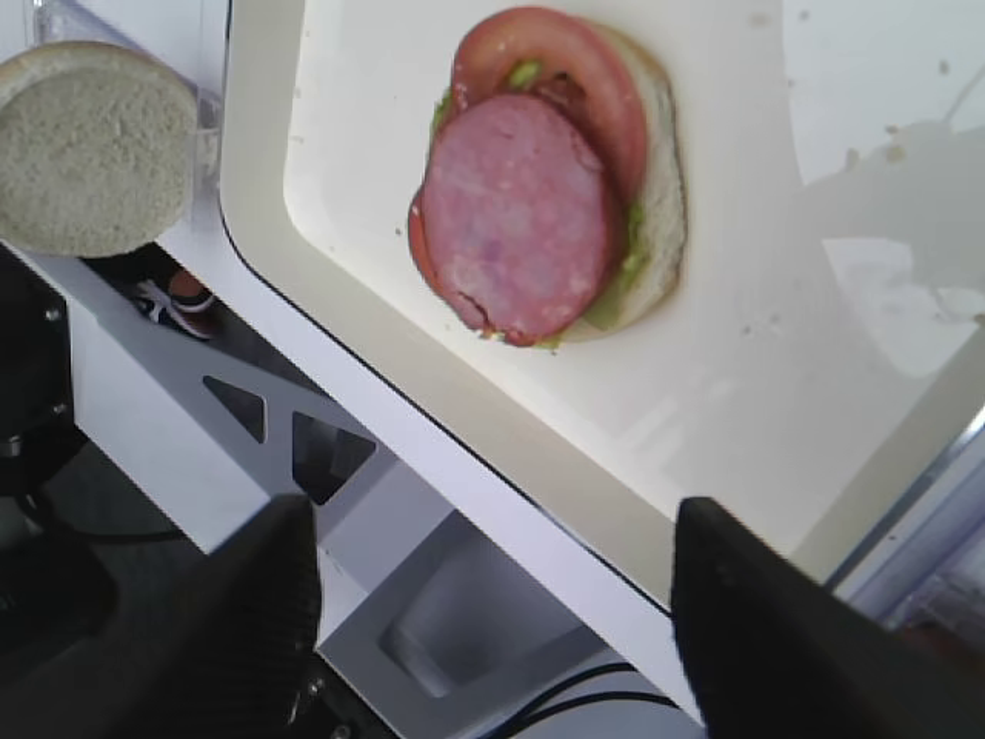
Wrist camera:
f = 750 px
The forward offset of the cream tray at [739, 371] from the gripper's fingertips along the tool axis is 9.3 cm.
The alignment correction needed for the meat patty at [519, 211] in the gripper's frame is 0.7 cm right and 3.6 cm up.
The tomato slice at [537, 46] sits 12.7 cm from the gripper's fingertips.
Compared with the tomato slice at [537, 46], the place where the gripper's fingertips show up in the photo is lower.
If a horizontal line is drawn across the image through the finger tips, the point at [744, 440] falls above it.
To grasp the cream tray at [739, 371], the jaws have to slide right.
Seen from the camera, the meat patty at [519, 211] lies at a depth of 19.2 cm.
